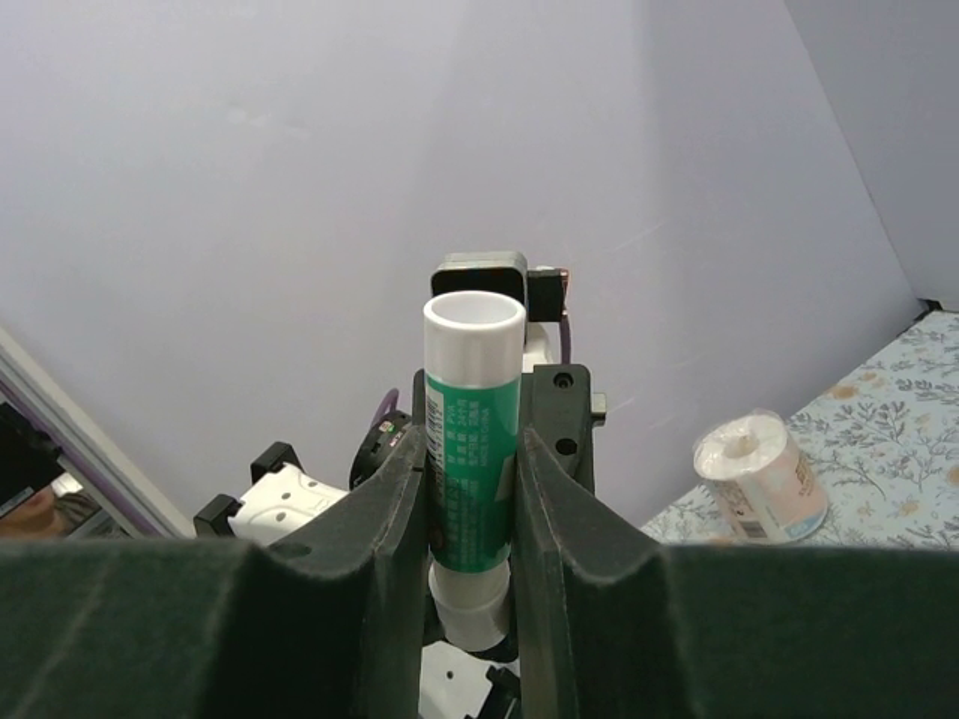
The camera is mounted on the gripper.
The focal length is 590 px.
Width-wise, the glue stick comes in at 1.6 cm.
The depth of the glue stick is 10.3 cm.
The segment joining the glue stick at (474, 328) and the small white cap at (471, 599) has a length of 6.5 cm.
